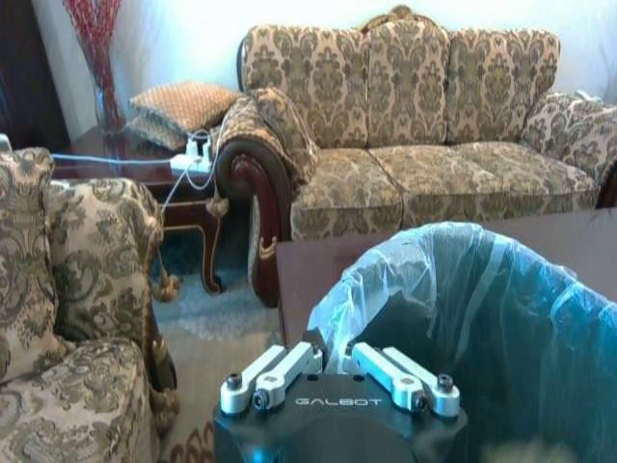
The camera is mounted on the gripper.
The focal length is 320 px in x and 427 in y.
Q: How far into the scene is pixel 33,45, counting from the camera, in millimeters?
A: 1672 millimeters
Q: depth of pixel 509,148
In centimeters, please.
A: 189.7 centimeters
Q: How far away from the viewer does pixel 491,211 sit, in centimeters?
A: 146.7 centimeters
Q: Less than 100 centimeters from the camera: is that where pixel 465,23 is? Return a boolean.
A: false
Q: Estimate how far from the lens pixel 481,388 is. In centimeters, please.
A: 27.0 centimeters
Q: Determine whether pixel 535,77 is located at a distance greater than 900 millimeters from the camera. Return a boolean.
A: true
